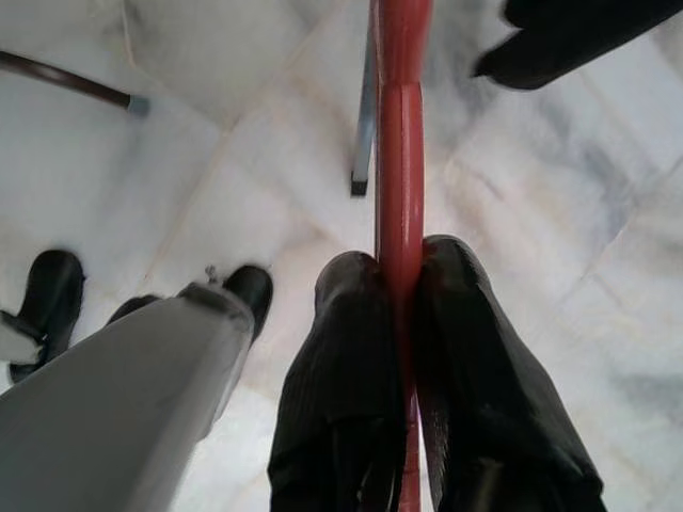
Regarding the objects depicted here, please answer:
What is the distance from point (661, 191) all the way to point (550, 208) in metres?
0.186

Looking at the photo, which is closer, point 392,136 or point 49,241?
point 392,136

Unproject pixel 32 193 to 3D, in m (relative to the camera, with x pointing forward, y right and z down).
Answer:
(0.569, -0.423, -0.073)

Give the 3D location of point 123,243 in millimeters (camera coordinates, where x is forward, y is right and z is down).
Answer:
(585, -307, -5)

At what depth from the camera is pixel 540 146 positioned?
634mm

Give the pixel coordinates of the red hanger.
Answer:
(401, 140)

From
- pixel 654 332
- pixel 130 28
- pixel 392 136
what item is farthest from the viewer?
pixel 654 332

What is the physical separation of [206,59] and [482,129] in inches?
15.93

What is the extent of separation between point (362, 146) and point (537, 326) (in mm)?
384

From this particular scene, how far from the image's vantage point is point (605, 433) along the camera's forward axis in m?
0.673

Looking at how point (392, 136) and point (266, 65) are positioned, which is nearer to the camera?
point (392, 136)

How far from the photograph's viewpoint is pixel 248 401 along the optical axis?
60.7cm

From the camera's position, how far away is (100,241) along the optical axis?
582 millimetres

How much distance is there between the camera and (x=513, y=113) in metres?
0.626

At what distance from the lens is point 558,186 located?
64.1 cm

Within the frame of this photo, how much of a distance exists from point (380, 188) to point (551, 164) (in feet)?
2.105

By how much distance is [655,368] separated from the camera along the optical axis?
67.6 cm

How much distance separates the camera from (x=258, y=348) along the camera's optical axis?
607 mm
